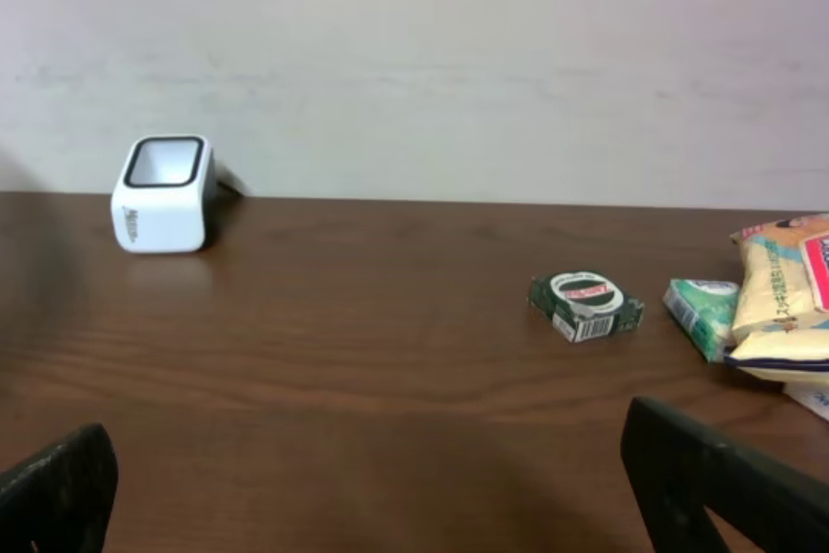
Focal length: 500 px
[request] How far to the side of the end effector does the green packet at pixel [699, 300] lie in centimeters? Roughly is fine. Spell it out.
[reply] Right twenty-six centimetres
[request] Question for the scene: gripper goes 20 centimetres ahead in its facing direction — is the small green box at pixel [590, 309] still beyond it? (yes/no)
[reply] Yes
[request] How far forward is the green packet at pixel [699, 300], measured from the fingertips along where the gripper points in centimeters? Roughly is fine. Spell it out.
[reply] Twenty-seven centimetres
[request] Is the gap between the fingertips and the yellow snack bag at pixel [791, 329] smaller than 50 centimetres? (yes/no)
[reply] Yes
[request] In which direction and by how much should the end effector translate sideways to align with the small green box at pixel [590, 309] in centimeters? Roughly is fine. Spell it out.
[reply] Right eighteen centimetres
